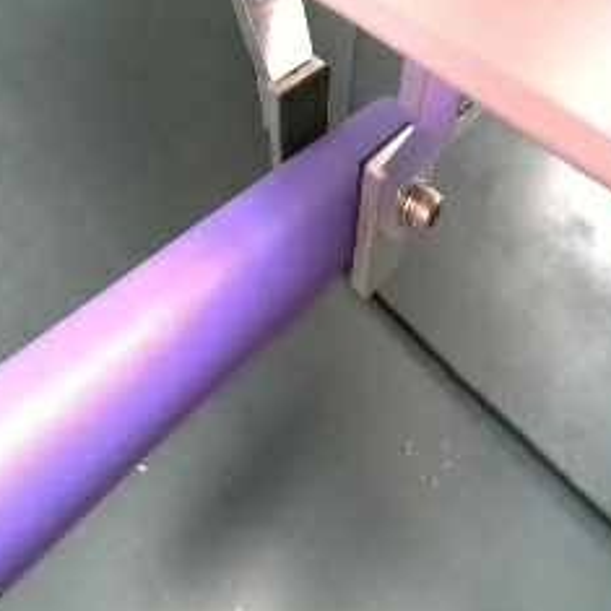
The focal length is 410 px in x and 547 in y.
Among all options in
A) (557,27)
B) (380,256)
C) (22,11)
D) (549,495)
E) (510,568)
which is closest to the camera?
(557,27)

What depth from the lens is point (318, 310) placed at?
11.99 inches

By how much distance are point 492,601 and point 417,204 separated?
18.1cm

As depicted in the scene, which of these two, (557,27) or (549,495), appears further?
(549,495)

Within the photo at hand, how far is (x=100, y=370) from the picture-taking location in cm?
10.6

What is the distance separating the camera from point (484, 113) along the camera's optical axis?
10.65 inches

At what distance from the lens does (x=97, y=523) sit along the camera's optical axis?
229 mm

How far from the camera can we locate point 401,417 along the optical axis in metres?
0.267

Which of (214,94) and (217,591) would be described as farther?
(214,94)

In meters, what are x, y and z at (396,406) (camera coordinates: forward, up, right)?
(0.270, -0.051, 0.061)

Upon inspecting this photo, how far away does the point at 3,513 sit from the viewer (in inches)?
3.66

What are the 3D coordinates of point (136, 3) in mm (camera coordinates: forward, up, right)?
(229, 128, -95)

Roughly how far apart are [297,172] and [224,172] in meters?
0.131

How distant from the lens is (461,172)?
0.276m

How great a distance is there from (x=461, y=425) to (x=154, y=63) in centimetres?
25.3

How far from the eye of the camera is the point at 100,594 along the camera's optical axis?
0.697 feet

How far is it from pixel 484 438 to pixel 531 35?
0.789 ft

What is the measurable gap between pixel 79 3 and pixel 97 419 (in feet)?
0.626

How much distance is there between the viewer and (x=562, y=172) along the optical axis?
0.814 ft

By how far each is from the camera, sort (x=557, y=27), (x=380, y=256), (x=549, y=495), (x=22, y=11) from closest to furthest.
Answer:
(x=557, y=27)
(x=380, y=256)
(x=22, y=11)
(x=549, y=495)

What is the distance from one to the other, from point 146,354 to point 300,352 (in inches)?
7.11

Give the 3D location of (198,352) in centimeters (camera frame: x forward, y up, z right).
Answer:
(11.9, -1.0, -3.1)

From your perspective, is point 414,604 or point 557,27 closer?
point 557,27
